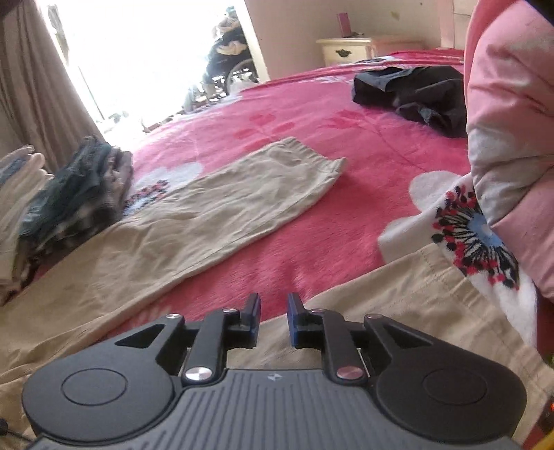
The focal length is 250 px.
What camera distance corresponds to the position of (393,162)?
0.906ft

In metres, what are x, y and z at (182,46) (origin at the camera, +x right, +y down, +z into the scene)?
(-0.883, -1.830, 1.895)

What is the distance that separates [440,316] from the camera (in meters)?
0.135

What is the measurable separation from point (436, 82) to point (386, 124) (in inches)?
4.93

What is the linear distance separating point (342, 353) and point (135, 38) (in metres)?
3.006

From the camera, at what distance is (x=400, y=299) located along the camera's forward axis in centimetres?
15.3

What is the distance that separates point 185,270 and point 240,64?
80.89 inches

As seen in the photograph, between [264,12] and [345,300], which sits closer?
[345,300]

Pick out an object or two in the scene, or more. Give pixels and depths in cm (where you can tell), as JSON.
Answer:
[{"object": "cream nightstand", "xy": [346, 50], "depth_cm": 111.9}, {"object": "black garment", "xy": [416, 93], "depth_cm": 31.3}, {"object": "brown curtain", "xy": [34, 87]}, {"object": "pink sleeve", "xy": [512, 138]}]

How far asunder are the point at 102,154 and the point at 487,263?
0.579 metres

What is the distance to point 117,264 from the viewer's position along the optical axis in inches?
10.52

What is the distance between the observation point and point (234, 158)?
396 millimetres

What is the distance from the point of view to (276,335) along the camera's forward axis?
0.161 metres

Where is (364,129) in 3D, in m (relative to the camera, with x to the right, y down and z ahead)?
(0.137, -0.160, 0.351)

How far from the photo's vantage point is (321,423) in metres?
0.040

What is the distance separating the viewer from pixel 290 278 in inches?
7.72

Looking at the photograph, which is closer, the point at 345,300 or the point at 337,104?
the point at 345,300

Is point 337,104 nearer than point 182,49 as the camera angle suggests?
Yes
